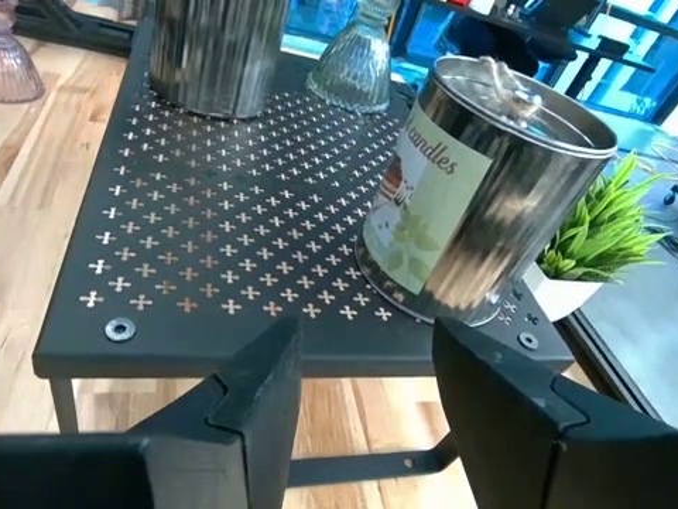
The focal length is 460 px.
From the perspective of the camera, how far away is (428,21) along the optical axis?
10.861 feet

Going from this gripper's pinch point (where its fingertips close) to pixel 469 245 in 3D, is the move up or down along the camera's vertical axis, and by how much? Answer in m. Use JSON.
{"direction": "up", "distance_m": 0.022}

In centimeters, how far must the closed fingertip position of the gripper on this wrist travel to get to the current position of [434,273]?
8.3

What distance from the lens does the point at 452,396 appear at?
9.3cm

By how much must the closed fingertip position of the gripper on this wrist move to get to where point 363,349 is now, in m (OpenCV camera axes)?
(0.001, 0.019, 0.072)

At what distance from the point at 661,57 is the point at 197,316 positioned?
4.663 meters

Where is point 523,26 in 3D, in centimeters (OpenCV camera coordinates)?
(93.2, -115.5, 231.6)

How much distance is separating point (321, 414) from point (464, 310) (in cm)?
15.4

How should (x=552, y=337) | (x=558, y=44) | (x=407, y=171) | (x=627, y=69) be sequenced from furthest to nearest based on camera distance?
(x=627, y=69), (x=558, y=44), (x=552, y=337), (x=407, y=171)

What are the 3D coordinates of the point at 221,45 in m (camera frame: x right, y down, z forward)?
(-0.066, -0.117, 0.254)

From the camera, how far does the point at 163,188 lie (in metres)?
0.215

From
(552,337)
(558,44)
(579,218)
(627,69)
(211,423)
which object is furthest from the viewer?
(627,69)

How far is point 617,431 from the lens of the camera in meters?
0.058

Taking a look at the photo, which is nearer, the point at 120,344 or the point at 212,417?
the point at 212,417

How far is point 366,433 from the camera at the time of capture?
309 mm

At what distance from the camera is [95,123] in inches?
18.59

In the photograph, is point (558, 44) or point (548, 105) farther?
point (558, 44)

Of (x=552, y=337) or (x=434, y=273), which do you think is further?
(x=552, y=337)

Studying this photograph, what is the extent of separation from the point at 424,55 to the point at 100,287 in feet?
12.139

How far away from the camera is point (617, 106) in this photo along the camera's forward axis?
12.656ft

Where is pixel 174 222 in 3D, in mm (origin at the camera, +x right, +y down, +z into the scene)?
(-73, -14, 201)

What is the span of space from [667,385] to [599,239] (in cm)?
187.7

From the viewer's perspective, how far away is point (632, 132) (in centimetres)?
368.0

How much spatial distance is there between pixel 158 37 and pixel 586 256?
35.2 cm

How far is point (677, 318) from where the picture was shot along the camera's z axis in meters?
2.191

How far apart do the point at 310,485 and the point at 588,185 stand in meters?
0.221

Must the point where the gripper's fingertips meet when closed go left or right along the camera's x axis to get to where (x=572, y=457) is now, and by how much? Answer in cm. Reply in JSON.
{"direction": "right", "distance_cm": 2.0}
